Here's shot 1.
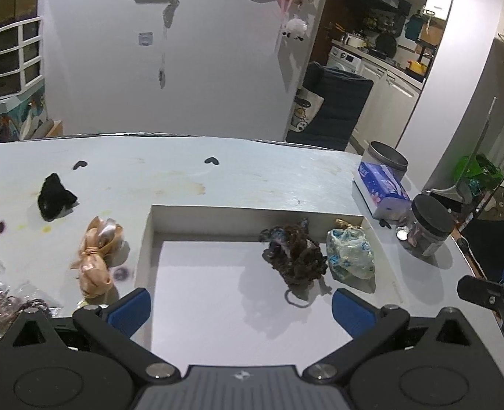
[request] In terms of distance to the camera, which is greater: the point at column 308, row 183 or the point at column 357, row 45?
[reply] the point at column 357, row 45
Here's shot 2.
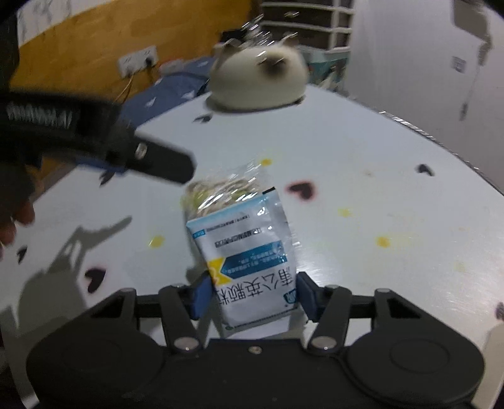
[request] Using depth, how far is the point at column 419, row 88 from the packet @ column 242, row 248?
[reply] 1.022 m
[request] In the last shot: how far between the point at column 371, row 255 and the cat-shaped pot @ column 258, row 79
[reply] 0.297 m
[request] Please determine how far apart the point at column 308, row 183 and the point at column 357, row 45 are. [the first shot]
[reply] 2.668 m
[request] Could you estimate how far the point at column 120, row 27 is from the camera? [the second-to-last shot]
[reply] 0.823 m
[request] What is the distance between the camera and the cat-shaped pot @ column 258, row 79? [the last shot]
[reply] 0.317 m
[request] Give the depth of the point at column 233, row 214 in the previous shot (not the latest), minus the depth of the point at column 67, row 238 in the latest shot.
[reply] 0.141 m
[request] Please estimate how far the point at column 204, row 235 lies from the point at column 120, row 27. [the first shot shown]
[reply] 0.985 m
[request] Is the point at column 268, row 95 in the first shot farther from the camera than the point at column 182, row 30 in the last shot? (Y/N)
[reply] Y
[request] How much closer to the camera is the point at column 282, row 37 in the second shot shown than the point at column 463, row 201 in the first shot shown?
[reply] 0.677 m
